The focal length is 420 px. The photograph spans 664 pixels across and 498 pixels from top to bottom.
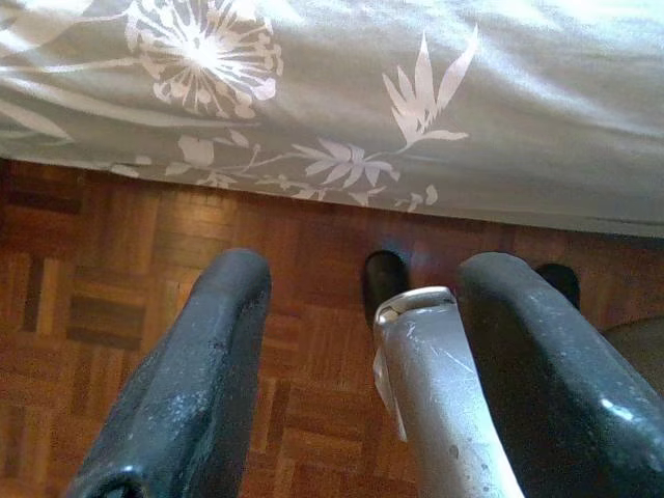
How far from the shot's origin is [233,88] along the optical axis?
0.244 metres

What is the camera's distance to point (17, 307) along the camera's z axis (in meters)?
0.715

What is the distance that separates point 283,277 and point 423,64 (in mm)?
494

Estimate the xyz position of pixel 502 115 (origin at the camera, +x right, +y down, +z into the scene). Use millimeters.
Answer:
(95, -74, 231)

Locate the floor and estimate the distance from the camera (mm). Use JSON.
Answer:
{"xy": [126, 301], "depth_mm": 700}

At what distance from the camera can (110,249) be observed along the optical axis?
0.697 metres

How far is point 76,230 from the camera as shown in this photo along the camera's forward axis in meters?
0.699

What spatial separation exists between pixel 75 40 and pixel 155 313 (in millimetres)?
536

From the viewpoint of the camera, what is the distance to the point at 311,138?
0.265 metres

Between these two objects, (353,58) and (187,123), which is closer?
(353,58)

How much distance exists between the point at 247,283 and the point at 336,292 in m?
0.594

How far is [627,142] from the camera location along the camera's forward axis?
23.2 centimetres

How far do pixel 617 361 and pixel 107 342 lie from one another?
2.585ft

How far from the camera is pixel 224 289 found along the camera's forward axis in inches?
3.07

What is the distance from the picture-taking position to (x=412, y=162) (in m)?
0.268

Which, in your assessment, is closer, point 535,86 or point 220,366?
point 220,366

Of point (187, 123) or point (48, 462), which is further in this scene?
point (48, 462)

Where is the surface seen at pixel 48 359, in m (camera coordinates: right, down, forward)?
(-0.493, 0.195, 0.718)
